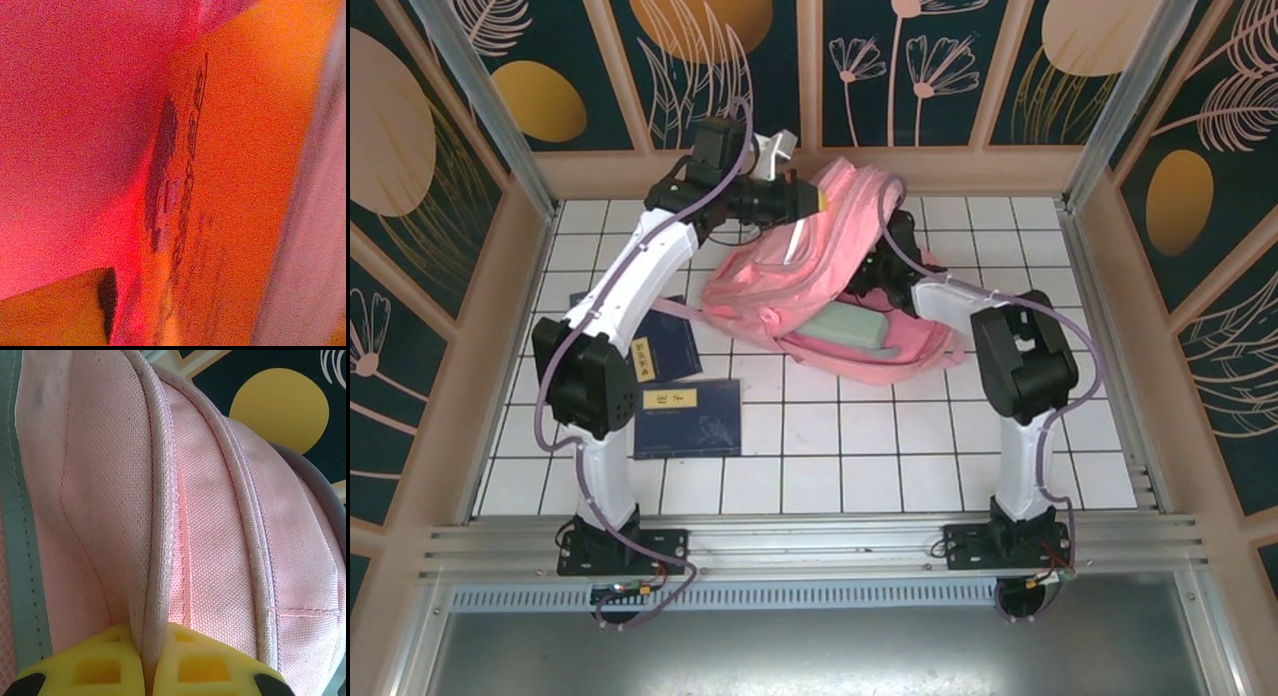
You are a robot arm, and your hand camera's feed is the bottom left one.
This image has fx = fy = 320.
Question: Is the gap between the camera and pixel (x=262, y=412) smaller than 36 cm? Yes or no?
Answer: No

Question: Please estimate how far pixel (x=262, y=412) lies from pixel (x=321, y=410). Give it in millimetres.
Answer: Roughly 102 mm.

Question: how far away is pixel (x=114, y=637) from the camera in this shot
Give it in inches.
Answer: Around 3.1 in.

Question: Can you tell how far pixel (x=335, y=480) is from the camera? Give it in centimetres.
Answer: 61.5 cm from the camera.

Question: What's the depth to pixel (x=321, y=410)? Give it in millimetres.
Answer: 590 mm or so.

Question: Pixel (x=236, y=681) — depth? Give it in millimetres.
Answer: The depth is 64 mm.

